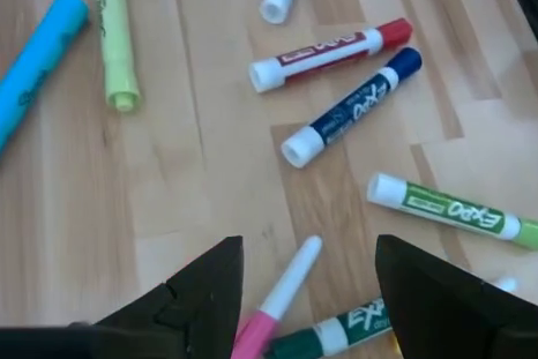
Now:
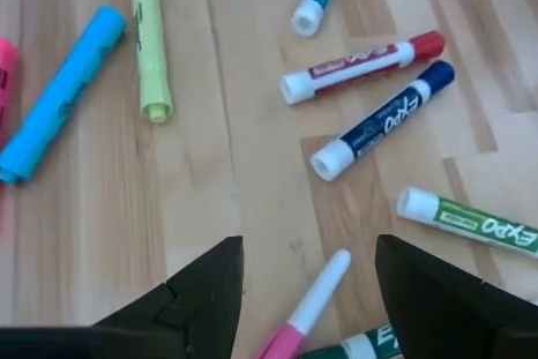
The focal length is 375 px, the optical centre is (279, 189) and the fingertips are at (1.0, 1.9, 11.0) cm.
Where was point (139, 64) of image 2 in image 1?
[103, 51]
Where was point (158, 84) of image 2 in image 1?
[124, 73]
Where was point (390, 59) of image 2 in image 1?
[359, 46]
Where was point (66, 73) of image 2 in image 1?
[26, 60]
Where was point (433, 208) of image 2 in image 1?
[401, 193]
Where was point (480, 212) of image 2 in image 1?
[446, 196]
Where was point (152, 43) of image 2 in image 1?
[117, 29]
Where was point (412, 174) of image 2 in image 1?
[381, 161]
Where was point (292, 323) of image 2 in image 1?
[264, 309]
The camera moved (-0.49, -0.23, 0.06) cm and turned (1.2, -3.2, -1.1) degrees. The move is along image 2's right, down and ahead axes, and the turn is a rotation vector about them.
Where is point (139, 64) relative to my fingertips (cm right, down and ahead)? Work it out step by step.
Match in image 1: (103, 51)
Lens distortion: small
Without the rotation = (103, 51) rotated by (-1.2, 3.2, 1.1) degrees = (132, 60)
Disparity in x = 132 - 139 = -7 px, too small to triangulate
Estimated depth ~ 22.6 cm
Right of the camera = (x - centre x) * depth / focal length = (139 - 279) * 22.6 / 375 = -8.4 cm
Down from the camera = (y - centre y) * depth / focal length = (64 - 189) * 22.6 / 375 = -7.5 cm
From the fingertips = (right, down, depth) - fingertips = (-8.4, -7.5, 22.6) - (1.0, 1.9, 11.0) = (-9.4, -9.4, 11.6) cm
Would the fingertips close on that exact spot? no
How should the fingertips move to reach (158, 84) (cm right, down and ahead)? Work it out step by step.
Match in image 1: (124, 73)
Lens distortion: small
Without the rotation = (124, 73) rotated by (-1.2, 3.2, 1.1) degrees = (151, 81)
Disparity in x = 151 - 158 = -7 px, too small to triangulate
Estimated depth ~ 21.9 cm
Right of the camera = (x - centre x) * depth / focal length = (158 - 279) * 21.9 / 375 = -7.1 cm
Down from the camera = (y - centre y) * depth / focal length = (84 - 189) * 21.9 / 375 = -6.1 cm
From the fingertips = (right, down, depth) - fingertips = (-7.1, -6.1, 21.9) - (1.0, 1.9, 11.0) = (-8.1, -8.0, 10.9) cm
Would the fingertips close on that exact spot? no
